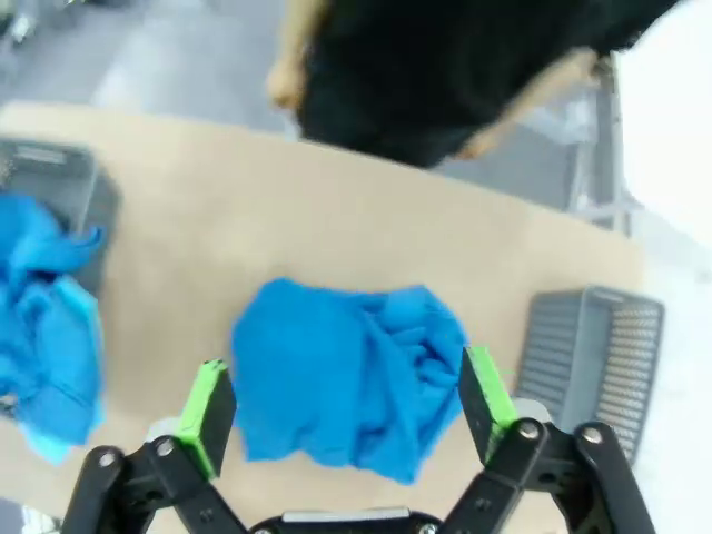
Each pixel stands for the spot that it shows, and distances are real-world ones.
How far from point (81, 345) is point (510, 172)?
5.568 feet

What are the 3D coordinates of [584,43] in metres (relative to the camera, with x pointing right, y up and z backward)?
(0.283, 0.291, -0.381)

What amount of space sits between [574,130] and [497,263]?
144.1 cm

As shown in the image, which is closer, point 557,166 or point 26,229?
point 26,229

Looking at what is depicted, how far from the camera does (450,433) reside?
0.561m

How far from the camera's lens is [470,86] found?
1.629 feet

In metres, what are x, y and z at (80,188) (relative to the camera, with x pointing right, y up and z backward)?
(-0.360, 0.119, -0.434)

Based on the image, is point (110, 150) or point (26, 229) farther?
point (110, 150)

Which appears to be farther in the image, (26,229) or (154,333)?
(154,333)

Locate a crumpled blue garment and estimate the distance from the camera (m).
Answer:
(349, 379), 0.390 m

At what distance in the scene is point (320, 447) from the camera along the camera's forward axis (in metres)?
0.385

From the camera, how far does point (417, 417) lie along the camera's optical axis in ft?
1.505

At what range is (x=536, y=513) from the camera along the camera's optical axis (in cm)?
60.4

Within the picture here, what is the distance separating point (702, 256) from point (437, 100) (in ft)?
5.210

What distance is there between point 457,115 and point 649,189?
0.507 metres

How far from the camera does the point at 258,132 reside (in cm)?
50.5

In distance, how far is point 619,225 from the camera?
1789 millimetres

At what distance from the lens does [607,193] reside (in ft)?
5.922
